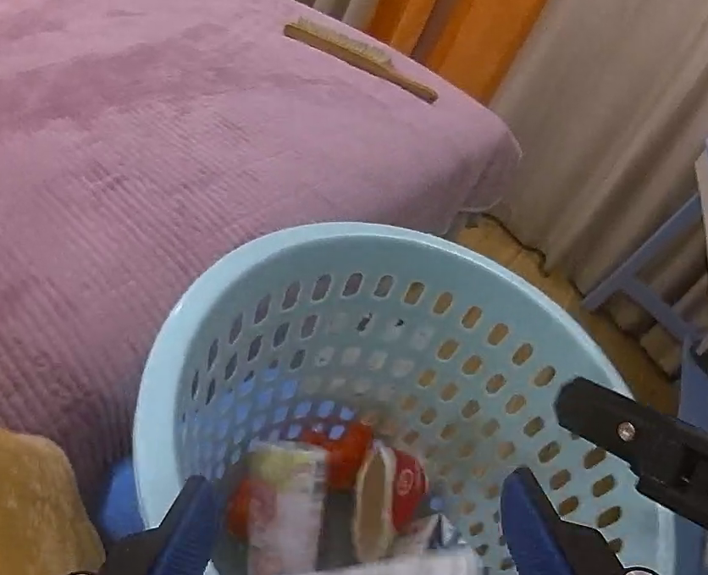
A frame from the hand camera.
point (250, 490) depth from viewpoint (centimetres) = 31.5
3D distance between point (656, 104) and point (250, 490) (centimetres) = 155.4
camera-nearest of point (34, 510) and point (49, 224) = point (34, 510)
greater camera distance (point (246, 478), point (656, 104)) = point (656, 104)
point (575, 66) depth (centimetres) = 139.6
point (30, 274) depth value (centimetres) = 38.4
distance point (30, 274) to point (49, 224) (centimetres) = 6.7
straight-line distance point (575, 66) to point (246, 478) (centimetres) = 153.8
